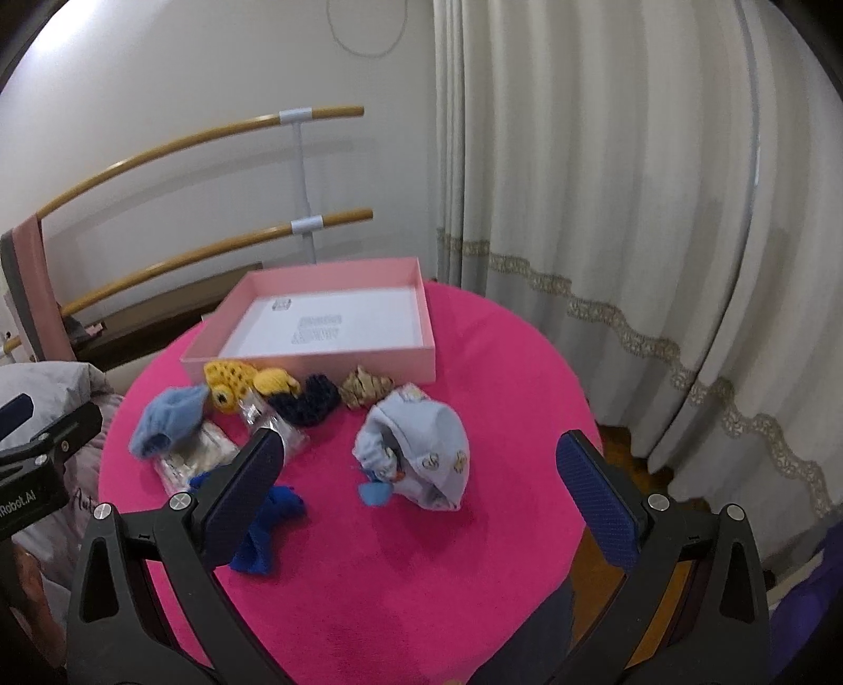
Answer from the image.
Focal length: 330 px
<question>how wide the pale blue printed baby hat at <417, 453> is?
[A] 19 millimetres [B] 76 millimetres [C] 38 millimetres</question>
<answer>[B]</answer>
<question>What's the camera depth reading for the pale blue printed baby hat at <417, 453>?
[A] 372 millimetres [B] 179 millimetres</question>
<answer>[B]</answer>
